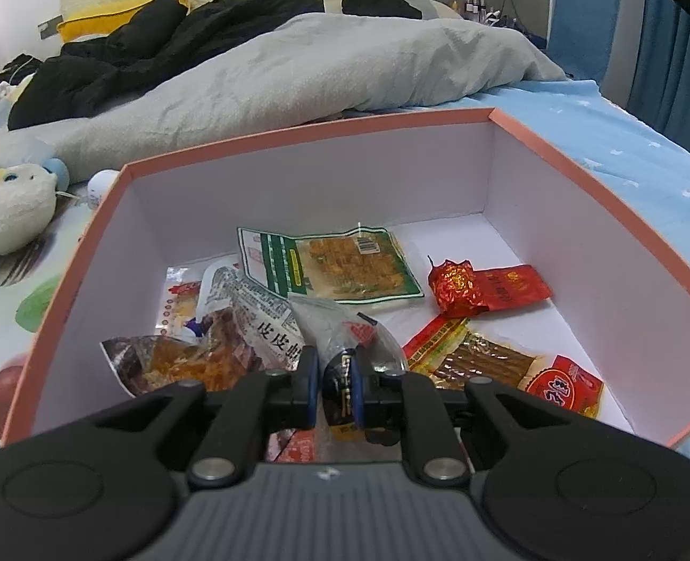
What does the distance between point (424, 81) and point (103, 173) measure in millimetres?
497

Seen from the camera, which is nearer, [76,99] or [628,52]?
[76,99]

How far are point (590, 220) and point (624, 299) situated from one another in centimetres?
5.9

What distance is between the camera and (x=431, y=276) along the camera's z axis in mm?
310

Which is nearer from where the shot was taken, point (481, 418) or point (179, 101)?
point (481, 418)

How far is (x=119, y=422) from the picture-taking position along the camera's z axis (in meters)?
0.069

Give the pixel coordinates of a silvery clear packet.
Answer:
(324, 326)

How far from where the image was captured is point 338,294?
1.014 ft

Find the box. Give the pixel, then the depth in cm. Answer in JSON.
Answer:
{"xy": [314, 182], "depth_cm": 33.7}

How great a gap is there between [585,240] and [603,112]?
1.910 feet

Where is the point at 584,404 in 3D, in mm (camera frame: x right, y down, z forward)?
(158, 83, 216)

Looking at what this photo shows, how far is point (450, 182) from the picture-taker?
1.189 feet

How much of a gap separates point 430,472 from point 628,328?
228 millimetres

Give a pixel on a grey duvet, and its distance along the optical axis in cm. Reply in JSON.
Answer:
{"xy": [296, 68], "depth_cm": 53.6}

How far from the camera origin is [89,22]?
118.5cm

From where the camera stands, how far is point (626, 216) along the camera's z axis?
19.5 centimetres

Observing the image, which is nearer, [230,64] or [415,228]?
[415,228]

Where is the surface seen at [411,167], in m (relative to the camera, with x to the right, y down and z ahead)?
(0.061, -0.102, 0.345)

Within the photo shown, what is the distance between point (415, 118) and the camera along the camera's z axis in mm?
315

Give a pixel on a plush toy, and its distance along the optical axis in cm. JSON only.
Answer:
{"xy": [0, 219], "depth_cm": 34.3}

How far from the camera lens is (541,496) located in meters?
0.047
